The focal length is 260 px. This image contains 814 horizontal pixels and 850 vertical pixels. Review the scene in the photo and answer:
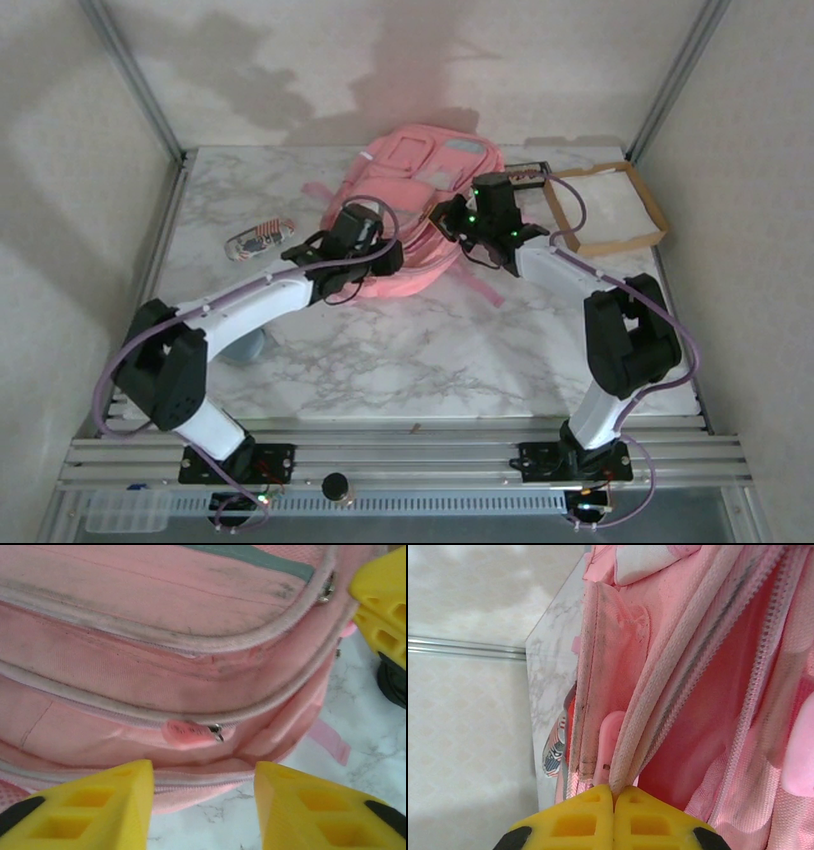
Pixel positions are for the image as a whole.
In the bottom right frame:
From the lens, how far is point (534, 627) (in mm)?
657

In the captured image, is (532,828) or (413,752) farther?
(413,752)

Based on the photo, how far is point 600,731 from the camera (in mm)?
95

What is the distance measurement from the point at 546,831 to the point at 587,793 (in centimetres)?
2.2

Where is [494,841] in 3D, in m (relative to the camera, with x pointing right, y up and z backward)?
(-0.282, -0.347, -0.621)

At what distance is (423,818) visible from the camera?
22.02 inches

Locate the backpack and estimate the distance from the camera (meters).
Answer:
(685, 684), 0.077 meters

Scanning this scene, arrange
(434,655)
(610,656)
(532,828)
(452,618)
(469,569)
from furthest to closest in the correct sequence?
(434,655)
(452,618)
(469,569)
(610,656)
(532,828)

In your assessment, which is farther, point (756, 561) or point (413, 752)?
point (413, 752)

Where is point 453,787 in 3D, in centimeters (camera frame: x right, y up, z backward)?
(-36.8, -21.3, -60.4)

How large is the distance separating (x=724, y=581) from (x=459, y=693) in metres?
0.726

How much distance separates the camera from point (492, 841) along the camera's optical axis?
2.032ft

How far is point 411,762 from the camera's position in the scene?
1.879 feet

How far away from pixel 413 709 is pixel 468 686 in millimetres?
131

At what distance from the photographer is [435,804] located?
577mm

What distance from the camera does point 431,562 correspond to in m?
0.408

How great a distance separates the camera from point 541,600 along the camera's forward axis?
54.9 centimetres

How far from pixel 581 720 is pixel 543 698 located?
522 mm
